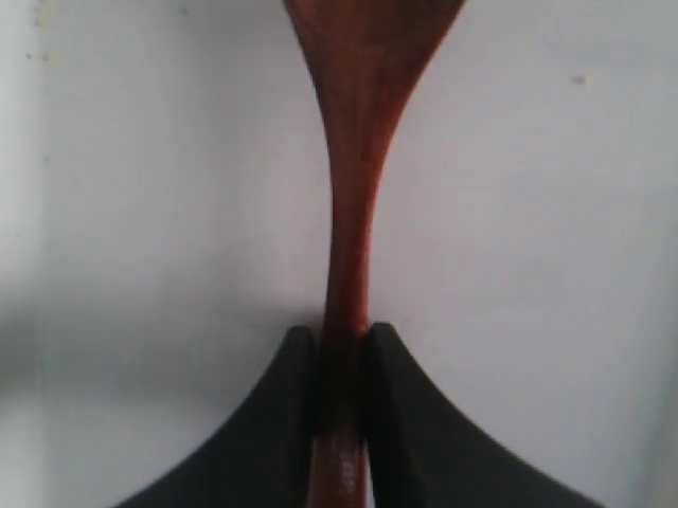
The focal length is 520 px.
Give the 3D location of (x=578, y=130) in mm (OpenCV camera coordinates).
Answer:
(55, -23, 119)

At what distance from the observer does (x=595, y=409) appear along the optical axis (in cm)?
13.1

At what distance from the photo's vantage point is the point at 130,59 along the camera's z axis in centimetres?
11.6

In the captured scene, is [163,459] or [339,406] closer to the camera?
[339,406]

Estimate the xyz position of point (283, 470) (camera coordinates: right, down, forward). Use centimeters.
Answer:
(-0.7, 3.3, 7.2)

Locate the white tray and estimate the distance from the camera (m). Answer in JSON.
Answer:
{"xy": [159, 212], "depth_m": 0.122}

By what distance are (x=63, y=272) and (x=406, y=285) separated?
81 mm

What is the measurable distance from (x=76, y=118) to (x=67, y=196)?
0.71 inches

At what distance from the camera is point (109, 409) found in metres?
0.131

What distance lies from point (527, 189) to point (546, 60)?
29mm

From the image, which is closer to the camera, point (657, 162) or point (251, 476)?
point (251, 476)

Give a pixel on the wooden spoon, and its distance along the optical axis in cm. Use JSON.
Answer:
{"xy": [355, 159], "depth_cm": 9.9}

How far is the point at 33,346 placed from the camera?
12.7 centimetres

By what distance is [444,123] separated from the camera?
11.9 cm

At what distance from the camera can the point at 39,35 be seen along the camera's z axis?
0.114m

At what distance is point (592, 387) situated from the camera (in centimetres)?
13.0

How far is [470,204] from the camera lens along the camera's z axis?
12.2 cm

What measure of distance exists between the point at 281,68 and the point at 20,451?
0.377 feet

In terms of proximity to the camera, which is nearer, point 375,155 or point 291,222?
point 375,155
